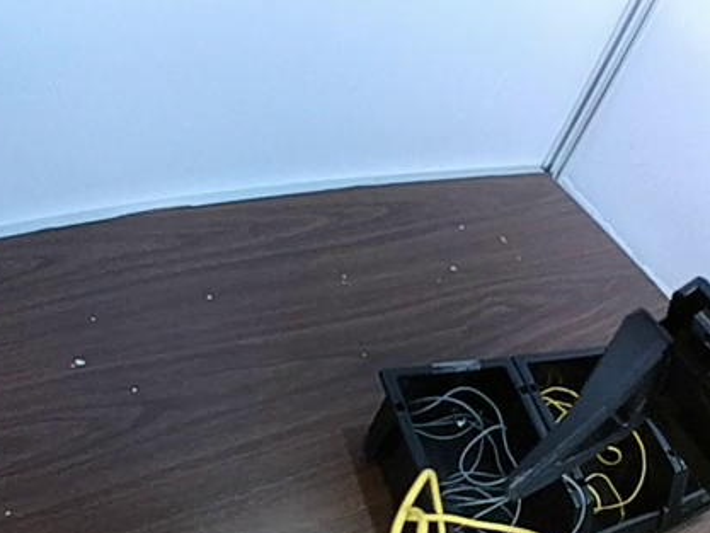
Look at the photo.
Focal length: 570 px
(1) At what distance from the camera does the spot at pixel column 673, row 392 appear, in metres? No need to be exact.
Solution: Estimated at 0.19 metres.
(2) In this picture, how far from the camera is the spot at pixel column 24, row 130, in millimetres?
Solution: Close to 482 millimetres.
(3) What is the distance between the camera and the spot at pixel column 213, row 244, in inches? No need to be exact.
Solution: 23 inches, roughly.
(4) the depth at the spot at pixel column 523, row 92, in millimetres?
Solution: Somewhere near 795 millimetres.
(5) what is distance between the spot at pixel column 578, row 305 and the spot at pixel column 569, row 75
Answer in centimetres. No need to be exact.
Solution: Straight line: 38 centimetres.
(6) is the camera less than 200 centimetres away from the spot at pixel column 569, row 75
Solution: Yes
